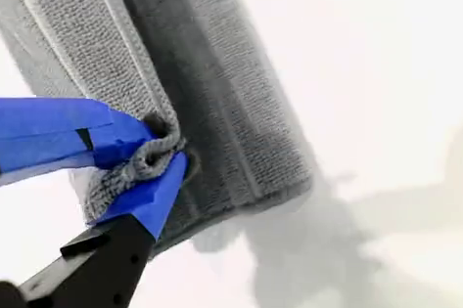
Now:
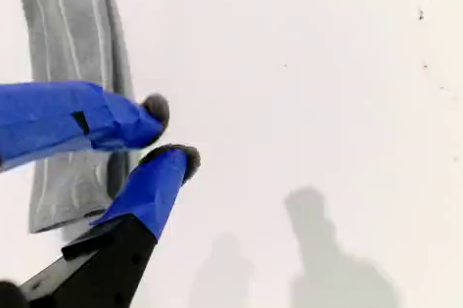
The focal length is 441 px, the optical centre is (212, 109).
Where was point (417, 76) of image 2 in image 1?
out of view
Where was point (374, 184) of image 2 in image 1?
out of view
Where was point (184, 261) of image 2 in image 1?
[393, 206]
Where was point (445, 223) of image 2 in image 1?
out of view
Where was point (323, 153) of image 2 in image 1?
out of view
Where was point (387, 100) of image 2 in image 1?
out of view
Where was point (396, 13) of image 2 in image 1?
out of view
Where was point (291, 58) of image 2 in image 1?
out of view
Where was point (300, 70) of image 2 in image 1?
out of view
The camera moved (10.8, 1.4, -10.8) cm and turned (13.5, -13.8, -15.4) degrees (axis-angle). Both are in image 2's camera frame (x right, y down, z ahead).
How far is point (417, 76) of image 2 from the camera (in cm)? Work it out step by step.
Same point in image 1: out of view, so can't triangulate
Estimated depth ~ 17.7 cm
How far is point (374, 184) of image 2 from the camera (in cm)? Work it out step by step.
Same point in image 1: out of view, so can't triangulate
Estimated depth ~ 18.4 cm
